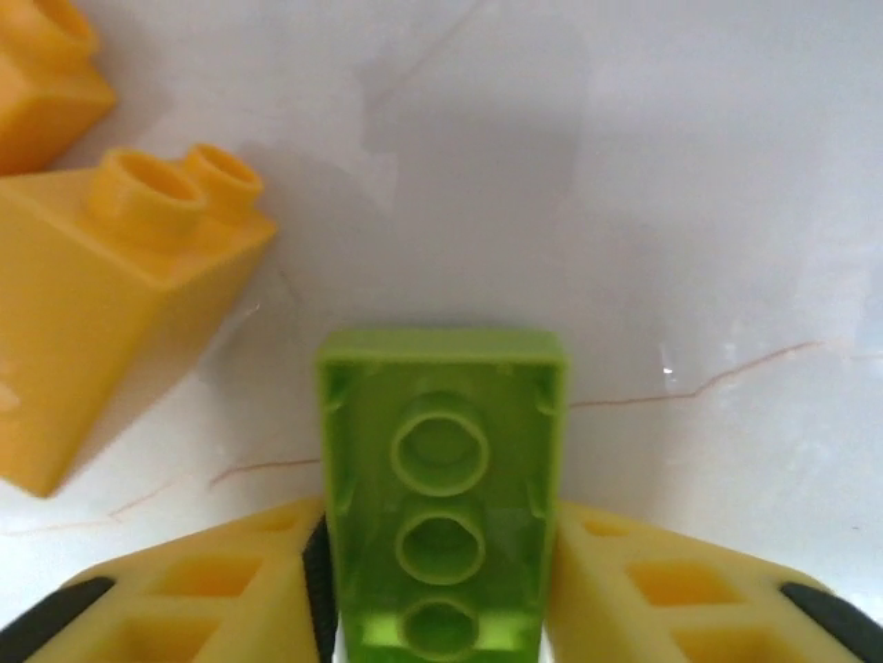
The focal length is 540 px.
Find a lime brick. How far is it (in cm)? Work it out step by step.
Pixel: (442, 510)
Edge pixels: (326, 495), (556, 495)
Size in pixels = 556 − 326 = 230 px
Actual size ≈ 3.2 cm
Depth = focal length × actual size ÷ size in pixels = 540 × 3.2 ÷ 230 = 7.5 cm
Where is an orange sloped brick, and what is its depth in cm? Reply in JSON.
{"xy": [111, 318], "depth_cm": 4.8}
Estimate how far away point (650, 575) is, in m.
0.07
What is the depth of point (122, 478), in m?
0.09
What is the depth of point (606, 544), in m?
0.07
